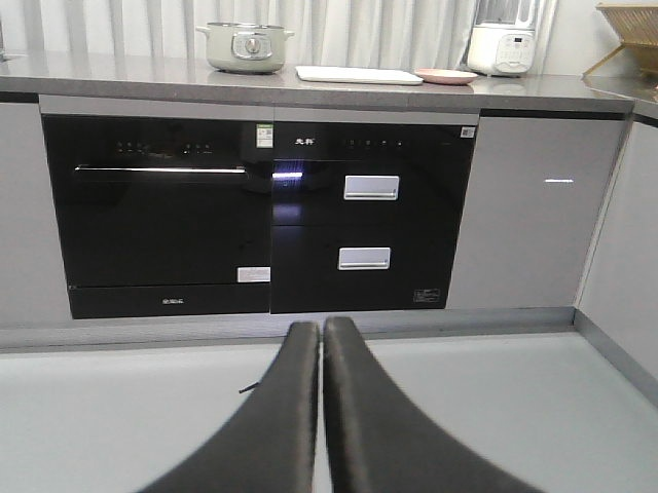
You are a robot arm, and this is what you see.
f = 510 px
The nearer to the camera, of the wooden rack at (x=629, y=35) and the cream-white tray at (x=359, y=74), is the cream-white tray.
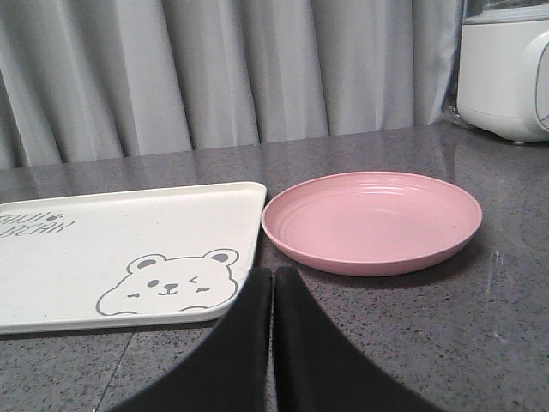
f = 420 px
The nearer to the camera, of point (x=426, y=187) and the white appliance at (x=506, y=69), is point (x=426, y=187).
